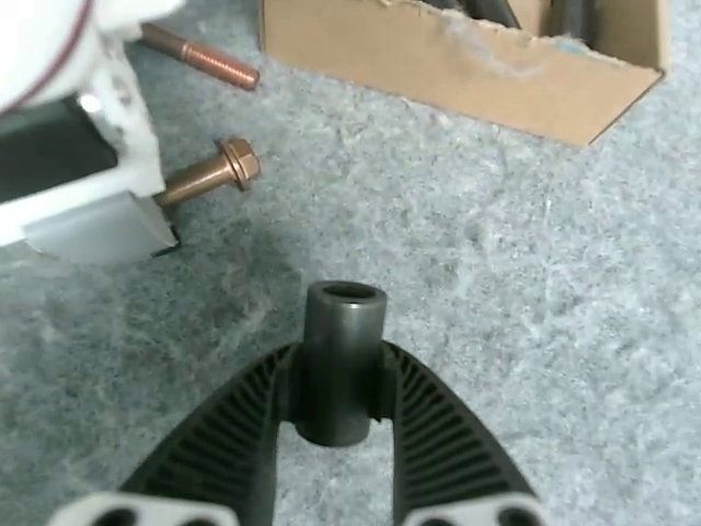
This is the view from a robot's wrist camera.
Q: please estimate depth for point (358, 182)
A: Point (358, 182) sits about 7.8 in away.
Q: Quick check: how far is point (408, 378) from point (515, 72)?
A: Looks like 5.3 in.
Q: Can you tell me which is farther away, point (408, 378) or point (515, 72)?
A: Point (515, 72) lies farther out.
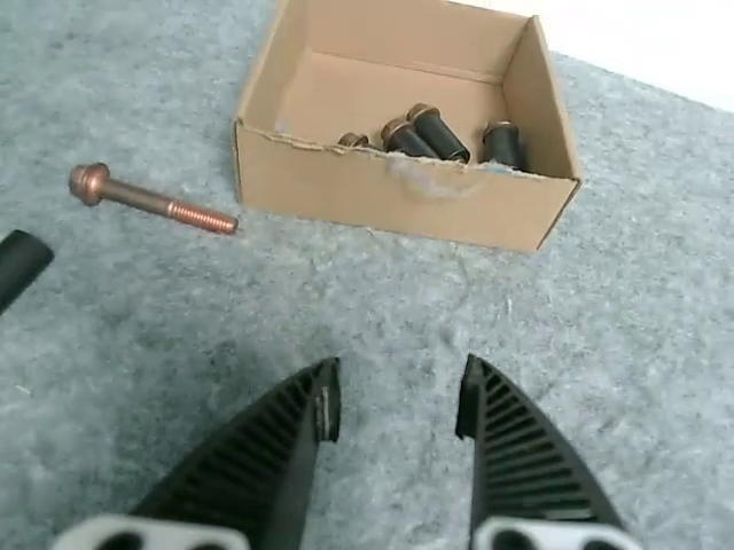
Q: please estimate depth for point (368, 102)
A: Point (368, 102) sits about 12.5 in away.
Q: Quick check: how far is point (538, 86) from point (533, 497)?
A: Looks like 10.1 in.
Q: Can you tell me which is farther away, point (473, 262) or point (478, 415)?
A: Point (473, 262) lies farther out.
